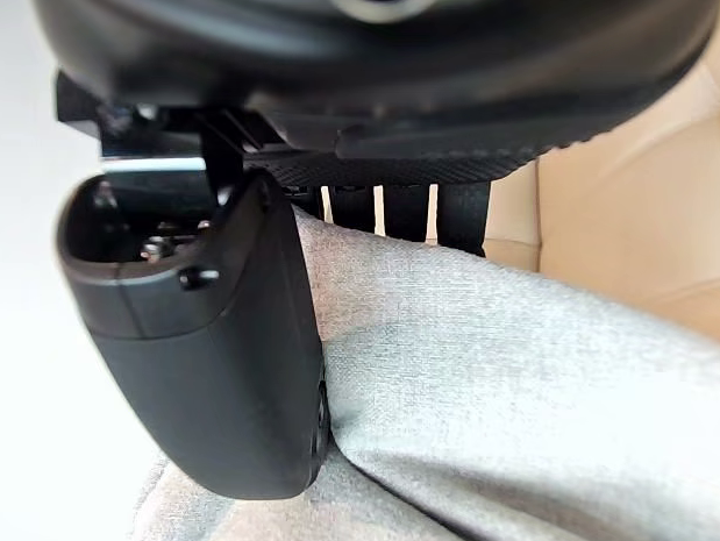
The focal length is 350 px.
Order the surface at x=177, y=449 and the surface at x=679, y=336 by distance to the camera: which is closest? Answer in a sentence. Of the surface at x=177, y=449 and the surface at x=679, y=336, the camera is closer to the surface at x=177, y=449.
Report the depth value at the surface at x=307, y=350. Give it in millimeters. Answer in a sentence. The picture puts the surface at x=307, y=350 at a depth of 80 millimetres.
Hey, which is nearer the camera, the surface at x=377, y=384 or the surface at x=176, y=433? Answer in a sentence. Of the surface at x=377, y=384 and the surface at x=176, y=433, the camera is closer to the surface at x=176, y=433.
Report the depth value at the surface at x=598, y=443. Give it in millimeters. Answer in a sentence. Measured from the camera, the surface at x=598, y=443 is 94 millimetres away.
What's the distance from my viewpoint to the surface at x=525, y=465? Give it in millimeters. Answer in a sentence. The distance between the lens and the surface at x=525, y=465 is 95 millimetres.
